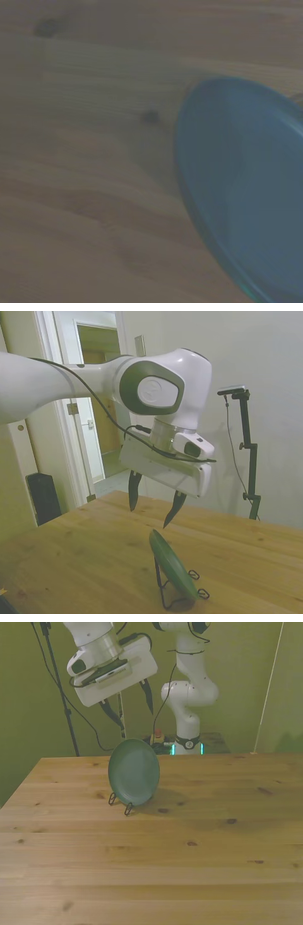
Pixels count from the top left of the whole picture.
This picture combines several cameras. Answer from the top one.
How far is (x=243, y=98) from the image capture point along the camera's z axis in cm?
31.5

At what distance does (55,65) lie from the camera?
16.87 inches

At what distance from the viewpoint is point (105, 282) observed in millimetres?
424

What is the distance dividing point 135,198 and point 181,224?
0.055 metres

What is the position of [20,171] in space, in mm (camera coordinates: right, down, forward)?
(-155, 24, 452)

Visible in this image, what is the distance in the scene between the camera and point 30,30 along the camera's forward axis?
435 mm

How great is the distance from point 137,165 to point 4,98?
0.595 feet

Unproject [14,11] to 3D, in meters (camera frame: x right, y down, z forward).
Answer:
(-0.156, -0.159, 0.440)

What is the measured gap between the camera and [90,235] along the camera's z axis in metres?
0.427

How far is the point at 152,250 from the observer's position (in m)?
0.405

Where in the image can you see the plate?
[264,190]

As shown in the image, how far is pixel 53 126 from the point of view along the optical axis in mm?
434

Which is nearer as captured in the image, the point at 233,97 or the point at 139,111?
the point at 233,97

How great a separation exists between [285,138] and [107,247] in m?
0.220

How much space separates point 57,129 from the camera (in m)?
0.433

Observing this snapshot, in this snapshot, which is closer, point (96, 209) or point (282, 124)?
point (282, 124)

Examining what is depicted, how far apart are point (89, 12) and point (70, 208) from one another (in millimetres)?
215
